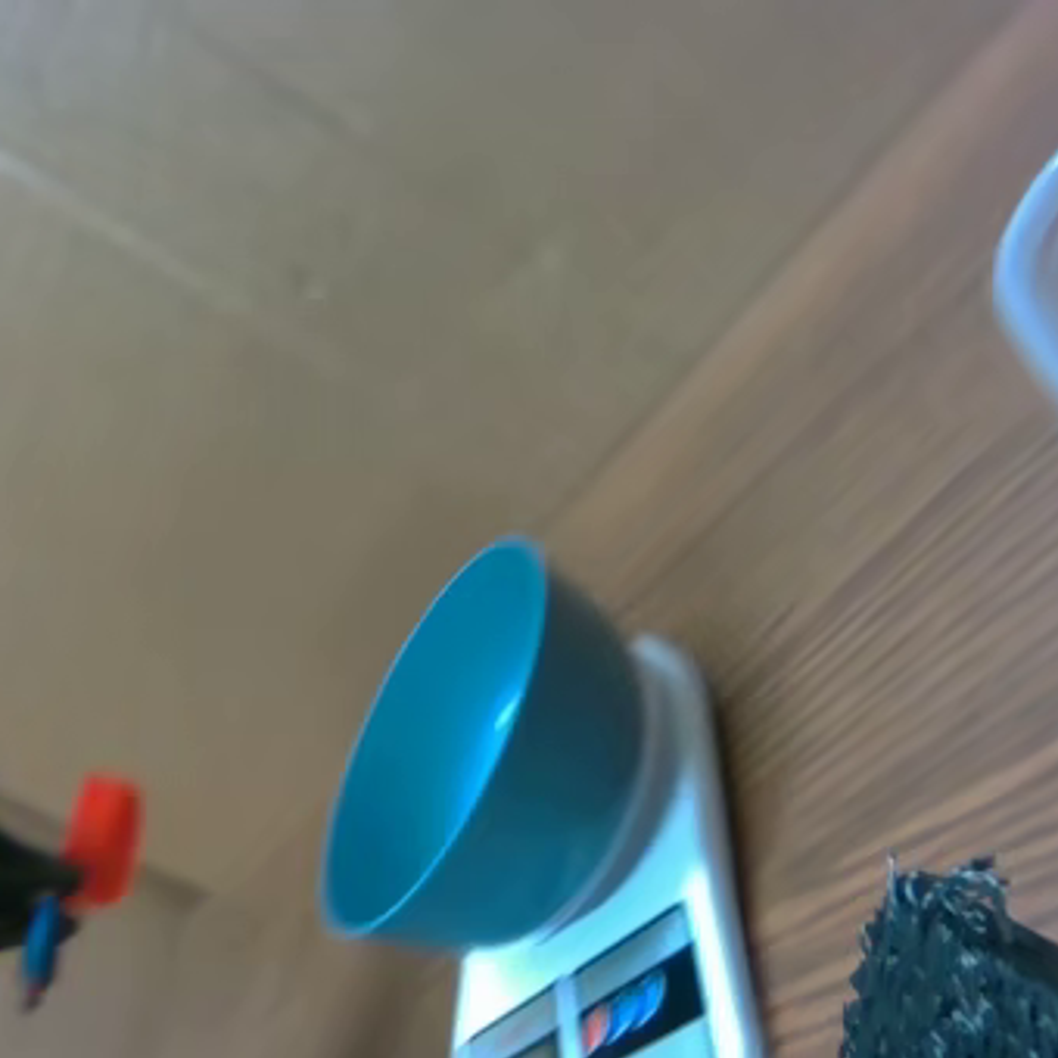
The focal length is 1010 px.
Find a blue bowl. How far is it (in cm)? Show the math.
Position in the image: (496, 763)
Edges: (434, 947), (557, 578)
Apparent size = √((557 - 434)² + (947 - 578)²) = 389 px
Actual size ≈ 13.7 cm
Depth = focal length · actual size / apparent size = 1010 · 13.7 / 389 = 35.6 cm
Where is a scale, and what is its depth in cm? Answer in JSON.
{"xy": [605, 1031], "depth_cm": 34.4}
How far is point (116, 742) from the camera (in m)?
0.96
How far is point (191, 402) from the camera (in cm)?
70.7
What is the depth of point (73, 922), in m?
0.43
